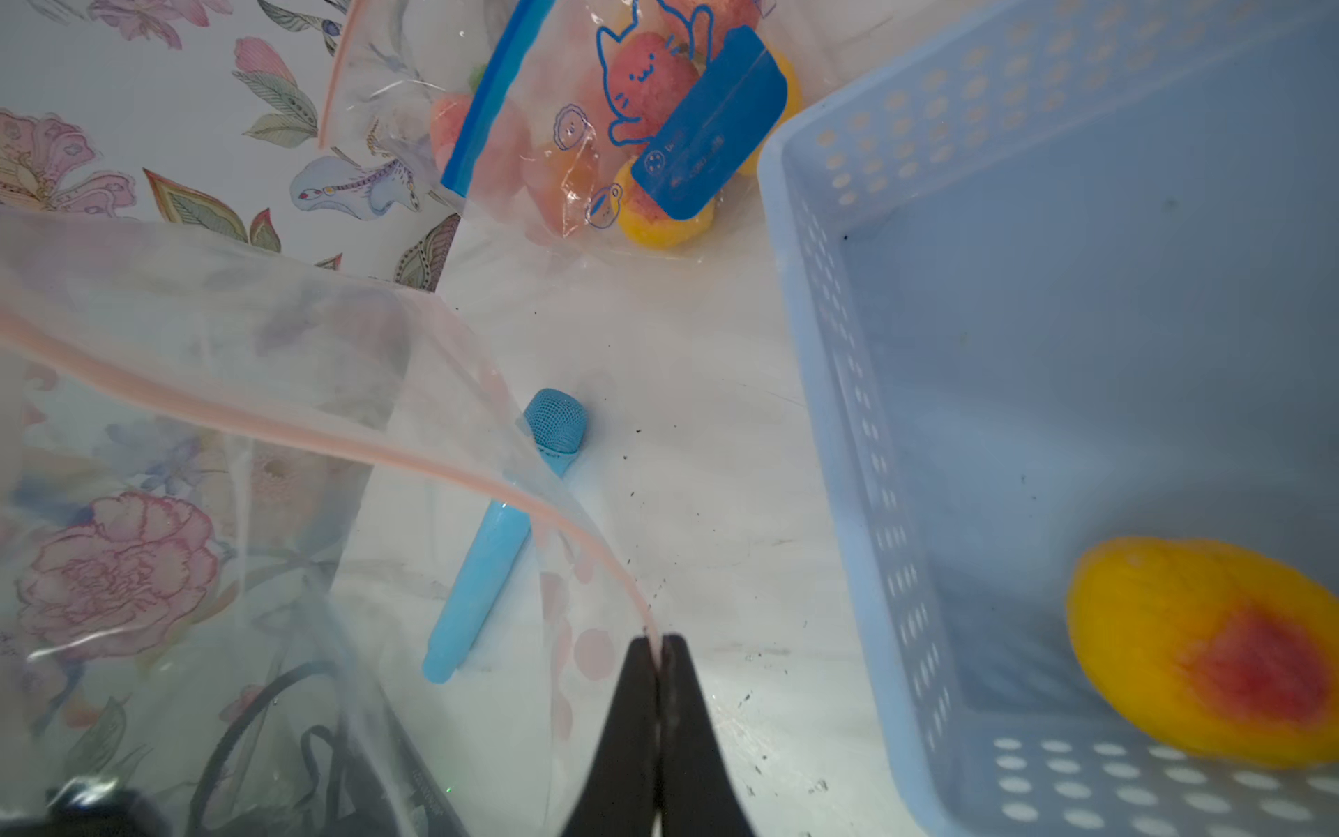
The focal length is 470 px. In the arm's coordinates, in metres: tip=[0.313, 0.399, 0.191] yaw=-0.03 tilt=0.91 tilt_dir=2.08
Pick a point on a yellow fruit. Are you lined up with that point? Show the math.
Yellow fruit: at (1201, 629)
Where the gripper would land, going straight down: (846, 599)
Gap right in the picture ≈ 0.107 m
Gap up in the picture ≈ 0.003 m
Picture right, in the arm's axes = (cos(yaw), sin(yaw)) = (cos(-0.03), sin(-0.03)) = (1.000, -0.030)
Picture up, in the arm's axes = (-sin(yaw), cos(yaw)) = (0.030, 1.000)
Move = gap right × picture right + gap up × picture up = 0.107 × (1.000, -0.030) + 0.003 × (0.030, 1.000) = (0.107, 0.000) m
Target = tip + move = (0.313, 0.399) + (0.107, 0.000) = (0.420, 0.399) m
Length of the move = √(0.107² + 0.000²) = 0.107 m
Lined up (within 0.02 m)? 0.107 ≥ 0.02, so no
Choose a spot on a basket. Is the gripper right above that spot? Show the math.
Basket: at (1053, 210)
Where the gripper would land, going straight down: (846, 599)
Gap right in the picture ≈ 0.108 m
Gap up in the picture ≈ 0.162 m
Picture right, in the arm's axes = (cos(yaw), sin(yaw)) = (cos(-0.03), sin(-0.03)) = (1.000, -0.030)
Picture up, in the arm's axes = (-sin(yaw), cos(yaw)) = (0.030, 1.000)
Move = gap right × picture right + gap up × picture up = 0.108 × (1.000, -0.030) + 0.162 × (0.030, 1.000) = (0.113, 0.159) m
Target = tip + move = (0.313, 0.399) + (0.113, 0.159) = (0.426, 0.558) m
Length of the move = √(0.113² + 0.159²) = 0.195 m
Lined up (within 0.02 m)? 0.195 ≥ 0.02, so no
